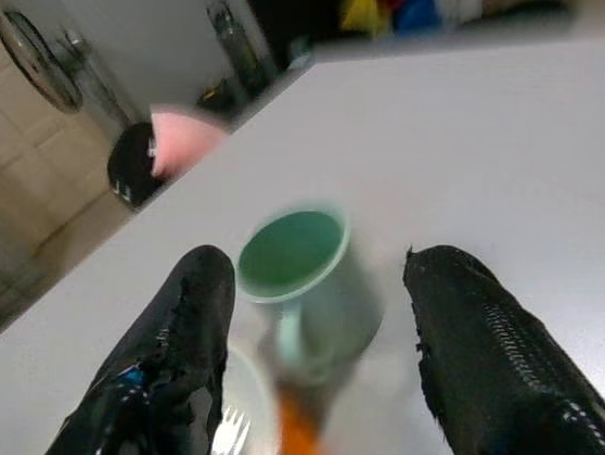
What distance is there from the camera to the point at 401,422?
0.899 ft

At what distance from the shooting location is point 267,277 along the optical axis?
0.333 meters

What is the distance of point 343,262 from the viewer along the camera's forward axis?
0.287 m

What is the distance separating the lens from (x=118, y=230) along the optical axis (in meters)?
0.660

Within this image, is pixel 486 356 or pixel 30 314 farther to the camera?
pixel 30 314

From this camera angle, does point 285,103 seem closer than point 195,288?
No

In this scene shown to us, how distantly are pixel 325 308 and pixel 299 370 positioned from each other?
0.221 feet

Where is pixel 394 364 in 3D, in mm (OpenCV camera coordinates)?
(63, 94, 305)

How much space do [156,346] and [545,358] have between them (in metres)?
0.055

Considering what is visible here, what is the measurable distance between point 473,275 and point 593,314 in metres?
0.256

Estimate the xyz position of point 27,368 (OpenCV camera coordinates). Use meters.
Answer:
(-0.309, 0.158, 0.487)

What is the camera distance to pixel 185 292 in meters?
0.076

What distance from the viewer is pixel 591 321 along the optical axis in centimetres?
27.9

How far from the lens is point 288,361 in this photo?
285mm

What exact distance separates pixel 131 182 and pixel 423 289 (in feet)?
3.150

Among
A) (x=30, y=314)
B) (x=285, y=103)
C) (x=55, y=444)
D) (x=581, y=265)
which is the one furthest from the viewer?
(x=285, y=103)

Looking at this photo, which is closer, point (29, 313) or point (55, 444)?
point (55, 444)

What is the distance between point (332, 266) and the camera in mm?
281

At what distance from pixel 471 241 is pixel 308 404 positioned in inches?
7.24

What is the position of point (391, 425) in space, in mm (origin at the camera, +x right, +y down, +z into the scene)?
(55, 122, 275)

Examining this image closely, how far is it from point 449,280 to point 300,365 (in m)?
0.228

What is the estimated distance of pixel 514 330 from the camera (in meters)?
0.066

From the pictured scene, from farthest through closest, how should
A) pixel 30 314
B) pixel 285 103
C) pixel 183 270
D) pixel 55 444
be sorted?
pixel 285 103 → pixel 30 314 → pixel 183 270 → pixel 55 444
